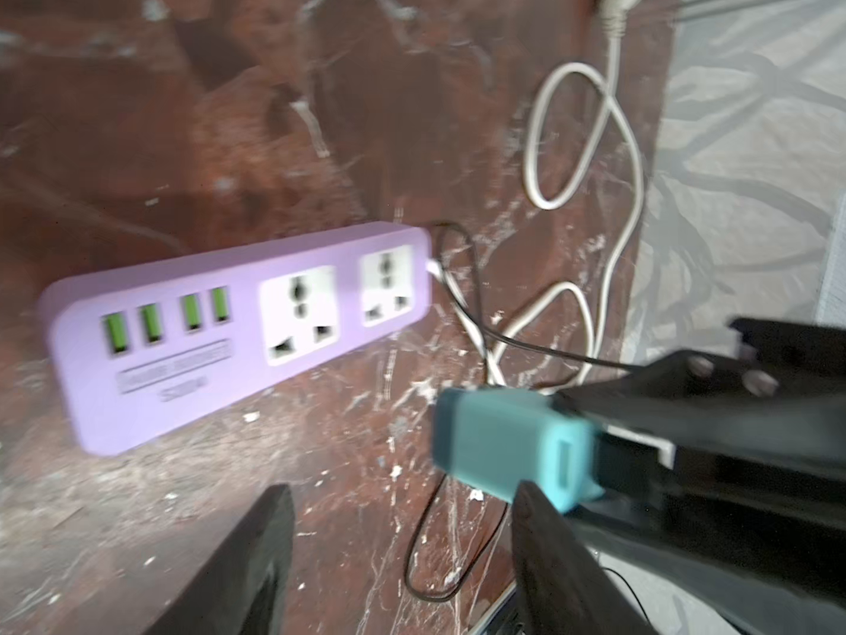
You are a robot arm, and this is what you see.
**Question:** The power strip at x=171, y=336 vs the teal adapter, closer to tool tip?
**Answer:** teal adapter

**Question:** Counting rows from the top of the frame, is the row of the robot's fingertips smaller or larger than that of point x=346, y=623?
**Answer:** smaller

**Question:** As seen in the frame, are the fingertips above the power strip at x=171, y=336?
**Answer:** no

